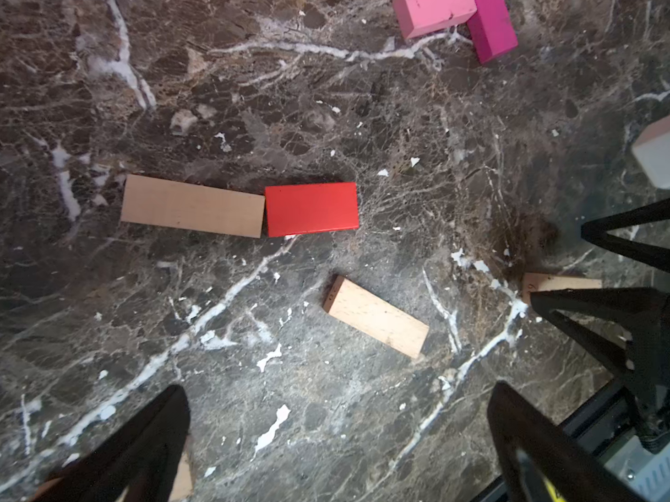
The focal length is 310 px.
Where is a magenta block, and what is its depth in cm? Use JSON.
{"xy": [492, 15], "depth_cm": 24.3}
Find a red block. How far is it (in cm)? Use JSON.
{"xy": [311, 208], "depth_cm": 19.8}
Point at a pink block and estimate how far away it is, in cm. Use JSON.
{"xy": [433, 3], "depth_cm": 22.7}
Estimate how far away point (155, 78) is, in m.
0.19
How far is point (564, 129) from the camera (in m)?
0.28
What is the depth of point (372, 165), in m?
0.23
